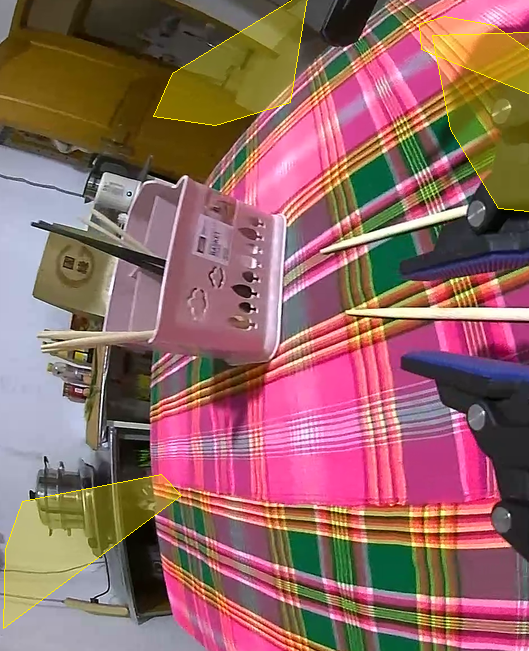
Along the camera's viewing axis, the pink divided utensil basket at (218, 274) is 27.9 centimeters out.
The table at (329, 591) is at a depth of 19.6 centimeters.
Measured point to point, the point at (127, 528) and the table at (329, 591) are 119.8 centimeters apart.
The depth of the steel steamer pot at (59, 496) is 96.8 centimeters.
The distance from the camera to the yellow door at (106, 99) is 133.6 centimeters.
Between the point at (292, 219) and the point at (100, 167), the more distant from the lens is the point at (100, 167).
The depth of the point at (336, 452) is 22.1 centimeters.
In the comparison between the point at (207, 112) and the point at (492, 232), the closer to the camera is the point at (492, 232).
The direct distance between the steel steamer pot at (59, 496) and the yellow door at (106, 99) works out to 175.8 centimeters.
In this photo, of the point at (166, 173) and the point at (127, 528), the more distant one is the point at (166, 173).
